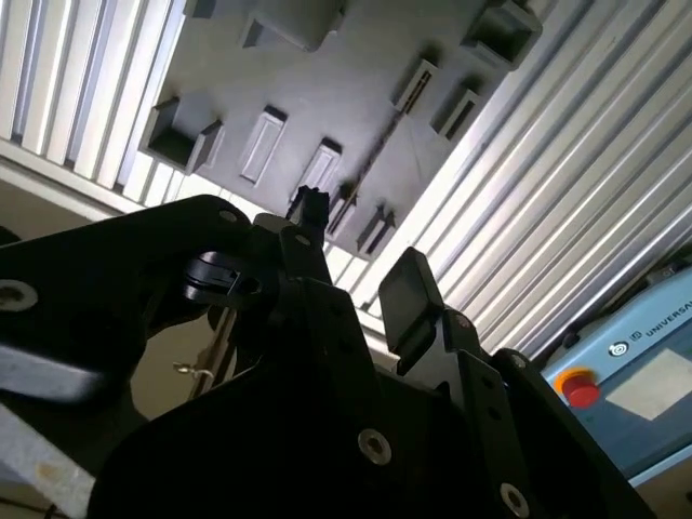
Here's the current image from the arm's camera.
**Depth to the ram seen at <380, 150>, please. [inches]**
12.6 in

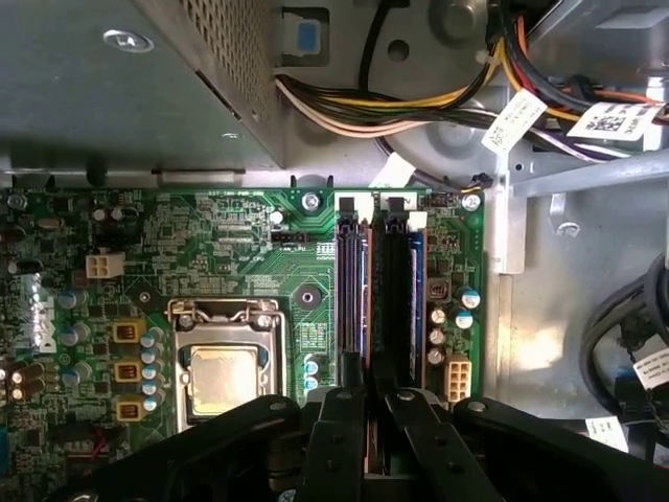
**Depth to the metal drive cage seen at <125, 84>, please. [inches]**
2.9 in

